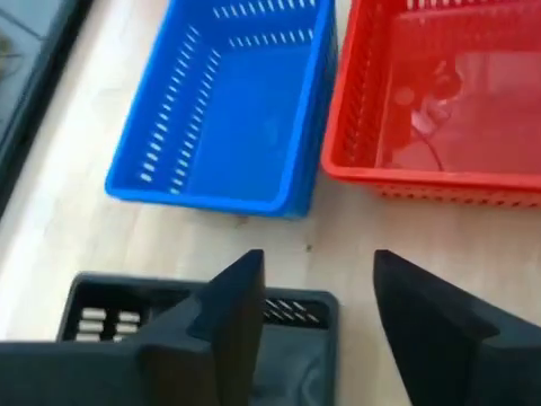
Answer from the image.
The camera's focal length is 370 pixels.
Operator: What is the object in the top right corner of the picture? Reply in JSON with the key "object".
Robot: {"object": "red plastic basket"}
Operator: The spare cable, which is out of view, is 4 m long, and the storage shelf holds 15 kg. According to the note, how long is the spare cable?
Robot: The spare cable is 4 m long.
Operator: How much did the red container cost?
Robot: Can't tell from the photo.
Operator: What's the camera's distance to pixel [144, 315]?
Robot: ~24.5 centimetres
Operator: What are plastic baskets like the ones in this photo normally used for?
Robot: They are normally used for holding and organizing small items.
